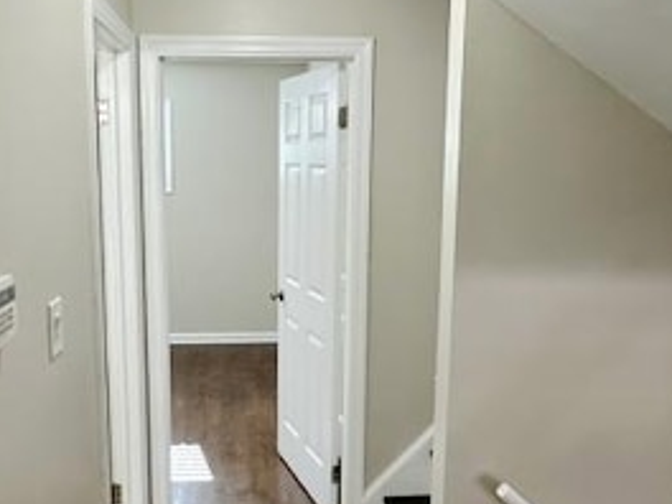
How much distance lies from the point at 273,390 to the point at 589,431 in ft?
9.62

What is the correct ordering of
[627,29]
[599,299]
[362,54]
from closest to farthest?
[627,29]
[599,299]
[362,54]

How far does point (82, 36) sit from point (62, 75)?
0.22 metres

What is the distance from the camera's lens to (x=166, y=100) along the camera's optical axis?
17.1 feet

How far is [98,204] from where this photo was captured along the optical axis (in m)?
1.85

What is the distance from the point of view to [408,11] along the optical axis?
2576 millimetres

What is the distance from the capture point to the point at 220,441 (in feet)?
12.3

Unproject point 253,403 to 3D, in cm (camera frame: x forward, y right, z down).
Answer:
(434, -55, 98)

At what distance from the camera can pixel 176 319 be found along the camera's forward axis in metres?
5.50

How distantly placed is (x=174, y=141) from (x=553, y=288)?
4.07 meters

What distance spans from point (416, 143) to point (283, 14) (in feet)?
2.30

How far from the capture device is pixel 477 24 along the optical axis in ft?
5.53

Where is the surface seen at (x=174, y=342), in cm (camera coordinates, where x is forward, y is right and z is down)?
(546, -135, 74)

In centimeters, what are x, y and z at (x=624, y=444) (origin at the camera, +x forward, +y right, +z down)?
(195, 79, 53)

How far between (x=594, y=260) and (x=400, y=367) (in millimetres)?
1112

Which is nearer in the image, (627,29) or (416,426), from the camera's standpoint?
(627,29)

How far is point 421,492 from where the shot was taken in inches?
114

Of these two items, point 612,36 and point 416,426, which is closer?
point 612,36

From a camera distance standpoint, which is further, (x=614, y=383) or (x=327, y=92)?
(x=327, y=92)

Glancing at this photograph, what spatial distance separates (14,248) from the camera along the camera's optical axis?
1.19 metres

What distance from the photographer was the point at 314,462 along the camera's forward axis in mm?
3113

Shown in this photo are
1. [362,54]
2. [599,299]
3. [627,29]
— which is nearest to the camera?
[627,29]

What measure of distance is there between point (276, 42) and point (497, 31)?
41.5 inches
